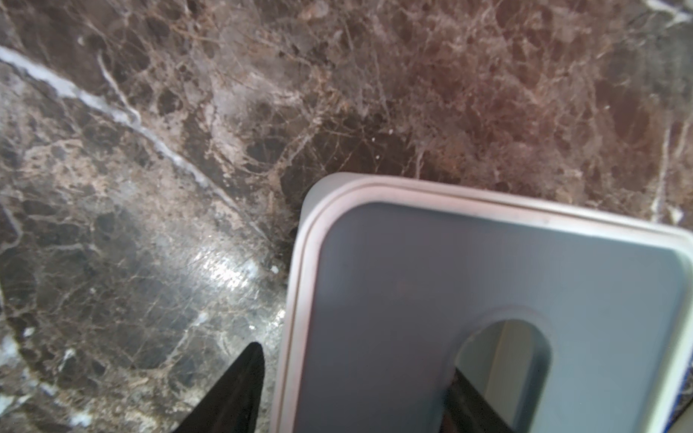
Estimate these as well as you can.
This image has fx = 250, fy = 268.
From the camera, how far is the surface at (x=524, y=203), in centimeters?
Somewhere near 6.7 centimeters.
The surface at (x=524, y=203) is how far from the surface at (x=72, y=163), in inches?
Approximately 6.4 inches.
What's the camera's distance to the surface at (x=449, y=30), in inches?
It's about 4.4 inches away.
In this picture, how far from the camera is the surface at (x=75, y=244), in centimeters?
Somewhere near 10.4 centimeters.
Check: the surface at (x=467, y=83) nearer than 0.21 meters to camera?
yes
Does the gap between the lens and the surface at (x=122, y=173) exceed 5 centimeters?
yes
